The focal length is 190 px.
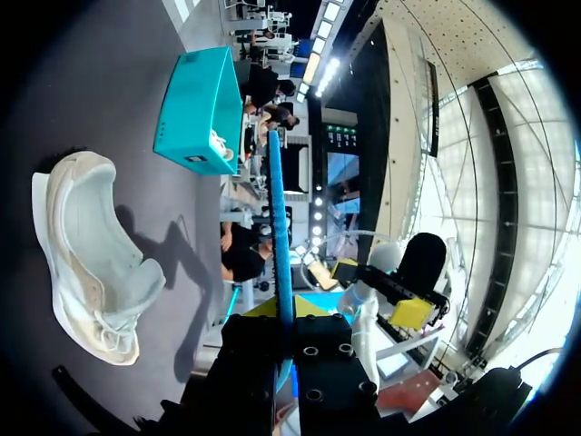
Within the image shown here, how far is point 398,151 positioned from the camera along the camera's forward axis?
4.913 m

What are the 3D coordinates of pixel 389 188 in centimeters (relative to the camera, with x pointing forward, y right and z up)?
(527.8, 312.9, 105.5)

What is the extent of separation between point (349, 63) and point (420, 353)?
8.559m

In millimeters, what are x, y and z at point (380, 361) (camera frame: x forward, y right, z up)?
(2144, 1436, -2163)

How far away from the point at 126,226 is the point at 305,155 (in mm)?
6939

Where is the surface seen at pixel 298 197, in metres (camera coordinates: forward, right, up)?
(6.927, 0.356, 0.911)

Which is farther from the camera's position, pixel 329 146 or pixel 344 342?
pixel 329 146

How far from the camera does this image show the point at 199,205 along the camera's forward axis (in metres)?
0.661

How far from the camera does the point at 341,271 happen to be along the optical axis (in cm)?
20.8

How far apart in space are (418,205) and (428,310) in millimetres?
6257

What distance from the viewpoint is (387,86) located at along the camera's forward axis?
4804mm

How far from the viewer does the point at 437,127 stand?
414.8cm

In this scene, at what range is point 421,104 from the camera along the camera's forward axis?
4.184 m

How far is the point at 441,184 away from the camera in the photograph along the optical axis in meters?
4.441

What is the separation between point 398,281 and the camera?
0.725 ft

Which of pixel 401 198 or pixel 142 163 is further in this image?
pixel 401 198

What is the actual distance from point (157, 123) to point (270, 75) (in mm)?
1815

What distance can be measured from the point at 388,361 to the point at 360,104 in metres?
7.589

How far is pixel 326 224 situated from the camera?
6.922 metres

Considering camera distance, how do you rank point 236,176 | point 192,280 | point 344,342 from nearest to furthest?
point 344,342 → point 192,280 → point 236,176

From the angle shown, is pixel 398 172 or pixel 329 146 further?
pixel 329 146

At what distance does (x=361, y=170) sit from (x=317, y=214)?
7.512ft

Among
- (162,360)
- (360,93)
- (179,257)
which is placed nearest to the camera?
(162,360)
